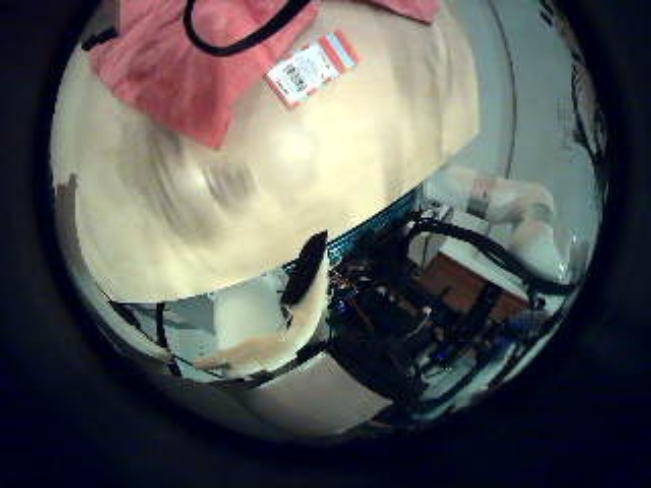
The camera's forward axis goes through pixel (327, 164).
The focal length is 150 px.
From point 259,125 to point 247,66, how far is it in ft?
0.16

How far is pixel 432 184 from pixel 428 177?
0.055ft

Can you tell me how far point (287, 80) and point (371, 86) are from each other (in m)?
0.09

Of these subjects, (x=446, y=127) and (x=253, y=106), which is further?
(x=446, y=127)

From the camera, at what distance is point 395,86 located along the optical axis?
173 millimetres

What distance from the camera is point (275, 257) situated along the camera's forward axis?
14.9 centimetres

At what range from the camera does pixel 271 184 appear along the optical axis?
0.13m

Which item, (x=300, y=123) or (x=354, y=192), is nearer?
(x=300, y=123)

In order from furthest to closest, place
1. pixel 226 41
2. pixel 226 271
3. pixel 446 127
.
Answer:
pixel 446 127 → pixel 226 271 → pixel 226 41

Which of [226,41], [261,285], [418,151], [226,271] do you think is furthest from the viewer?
[418,151]

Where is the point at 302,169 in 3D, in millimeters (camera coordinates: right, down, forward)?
(-24, 5, 142)

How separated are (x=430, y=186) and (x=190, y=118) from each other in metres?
0.40

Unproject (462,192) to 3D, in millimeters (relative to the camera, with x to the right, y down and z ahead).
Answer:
(269, 55, 241)

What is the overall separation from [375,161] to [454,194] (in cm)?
22.6

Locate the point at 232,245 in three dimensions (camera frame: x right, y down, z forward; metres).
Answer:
(-0.093, 0.079, 0.124)

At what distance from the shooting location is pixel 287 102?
0.12 metres

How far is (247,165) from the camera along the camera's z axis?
11.8cm

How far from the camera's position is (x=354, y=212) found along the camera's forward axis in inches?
7.36

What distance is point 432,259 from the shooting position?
3.536 ft

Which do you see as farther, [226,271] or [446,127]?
[446,127]

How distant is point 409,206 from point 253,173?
0.35 metres

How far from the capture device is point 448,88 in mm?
244

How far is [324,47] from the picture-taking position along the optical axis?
4.86 inches
